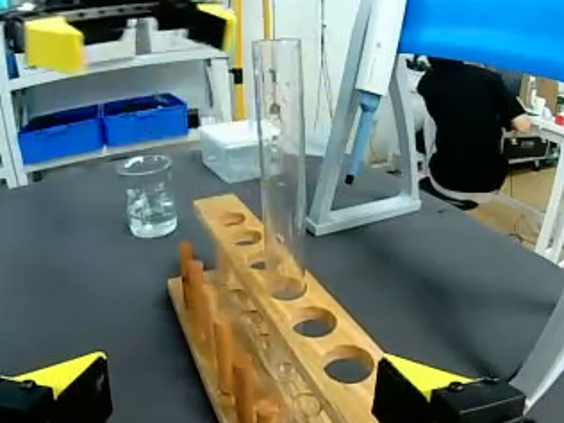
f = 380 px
**Question:** Looking at this photo, what's the depth of the rack at <273, 366>?
**Answer:** Approx. 0.23m.

**Question:** Looking at this photo, what's the depth of the point at <127, 125>?
**Answer:** Approx. 1.62m.

**Question:** Looking at this photo, what's the depth of the point at <136, 56>?
**Answer:** Approx. 1.55m.

**Question:** Looking at this photo, what's the depth of the point at <9, 174>?
**Answer:** Approx. 1.47m.

**Question:** Looking at this photo, what's the depth of the point at <279, 8>?
**Answer:** Approx. 2.28m.

**Question:** Looking at this photo, what's the depth of the point at <124, 50>?
**Answer:** Approx. 1.49m.

**Question:** between the point at <481, 252> and the point at <202, 120> which is further from camera
**Answer:** The point at <202, 120>.

